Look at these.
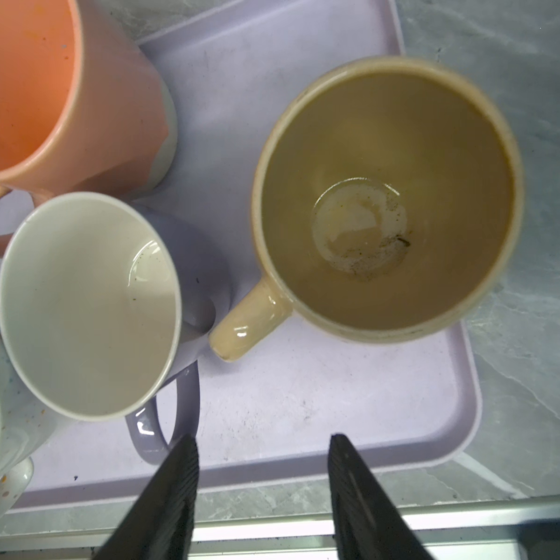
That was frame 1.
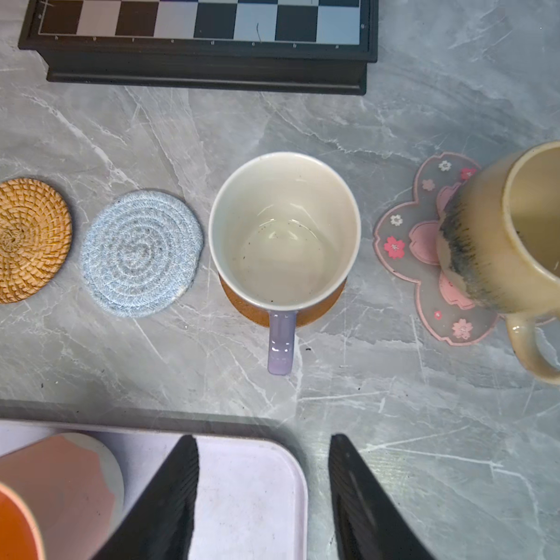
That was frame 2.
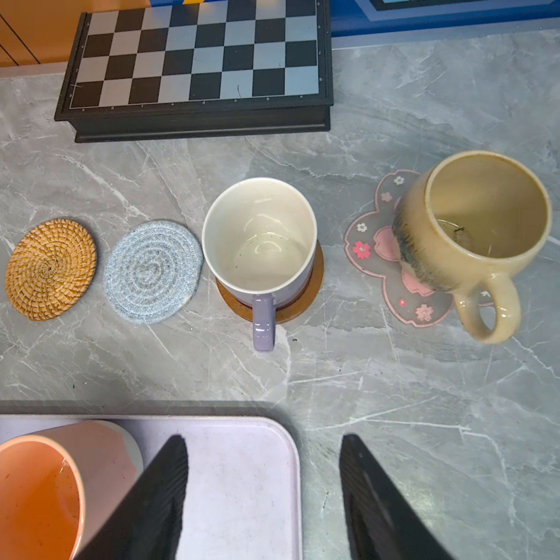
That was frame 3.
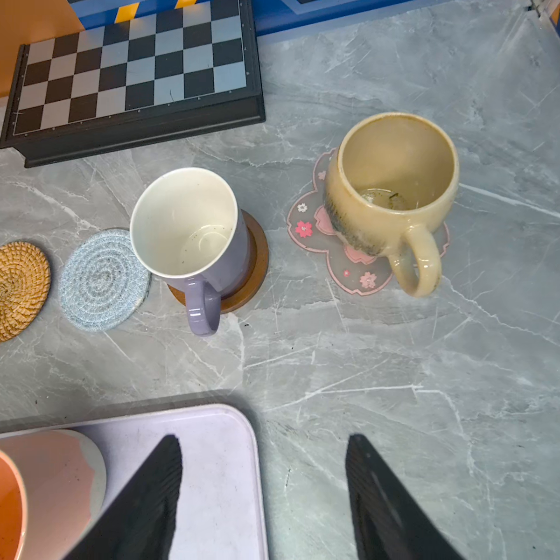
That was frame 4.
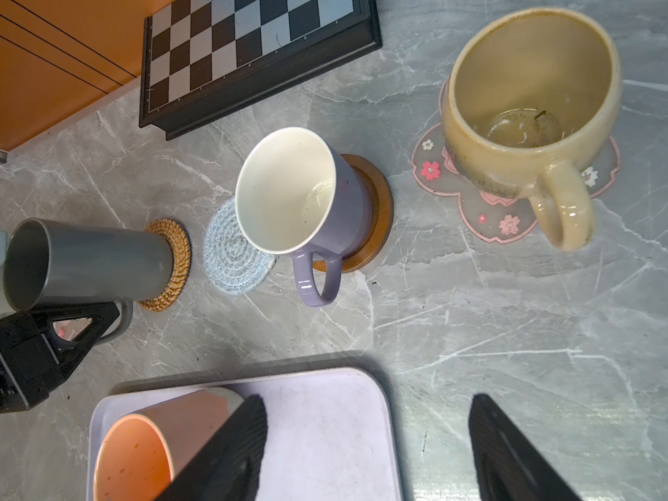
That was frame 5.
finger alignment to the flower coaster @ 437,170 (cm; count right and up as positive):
6.6, 0.9
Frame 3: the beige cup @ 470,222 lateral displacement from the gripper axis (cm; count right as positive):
19.9
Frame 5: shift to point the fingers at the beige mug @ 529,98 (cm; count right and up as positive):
13.0, 6.6
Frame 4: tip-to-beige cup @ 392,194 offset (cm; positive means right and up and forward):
13.2, 1.1, 24.8
